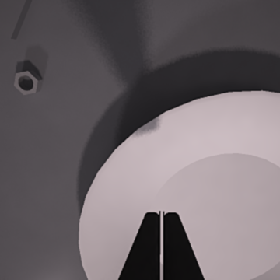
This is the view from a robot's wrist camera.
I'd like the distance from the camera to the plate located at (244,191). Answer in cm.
~16.9 cm
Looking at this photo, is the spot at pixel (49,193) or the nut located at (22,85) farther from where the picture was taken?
the spot at pixel (49,193)
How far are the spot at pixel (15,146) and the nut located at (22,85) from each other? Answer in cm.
~4.2 cm
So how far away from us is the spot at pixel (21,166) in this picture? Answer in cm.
~17.4 cm
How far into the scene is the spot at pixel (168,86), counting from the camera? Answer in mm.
~153 mm
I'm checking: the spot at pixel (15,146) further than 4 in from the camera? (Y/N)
Y
